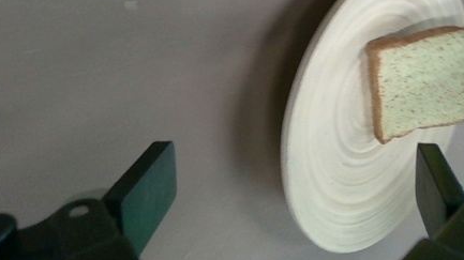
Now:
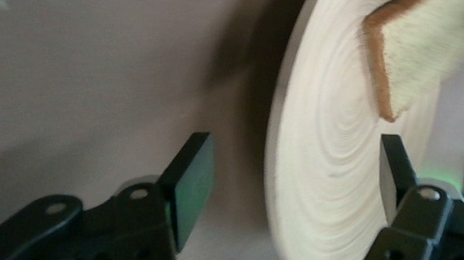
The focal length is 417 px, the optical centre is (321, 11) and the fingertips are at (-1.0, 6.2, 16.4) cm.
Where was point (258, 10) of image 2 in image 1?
[294, 24]
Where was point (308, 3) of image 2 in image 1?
[324, 22]
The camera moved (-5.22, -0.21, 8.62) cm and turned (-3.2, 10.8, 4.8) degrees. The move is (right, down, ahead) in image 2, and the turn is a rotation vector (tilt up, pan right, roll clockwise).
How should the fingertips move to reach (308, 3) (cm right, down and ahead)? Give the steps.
Same point in image 1: (324, 22)
Lens distortion: small
Corrected for the turn = (324, 22) rotated by (3.2, -10.8, -4.8) degrees = (245, 2)
Shift in x = 245 - 308 = -63 px
Pixels from centre = 245 - 321 = -76 px
Depth = (focal length * move right - pixels from centre * move ahead) / shift = (417 * (-5.22) - (-76) * 8.62) / (-63) = (-2176.74 - (-655.12)) / (-63) = -1521.62 / (-63) = 24.2 cm
Right of the camera = (x - centre x) * depth / focal length = (308 - 321) * 24.2 / 417 = -0.8 cm
Down from the camera = (y - centre y) * depth / focal length = (3 - 11) * 24.2 / 417 = -0.5 cm
Offset = (right, down, depth) - fingertips = (-0.8, -0.5, 24.2) - (-1.0, 6.2, 16.4) = (0.2, -6.7, 7.8) cm
Between the fingers? no
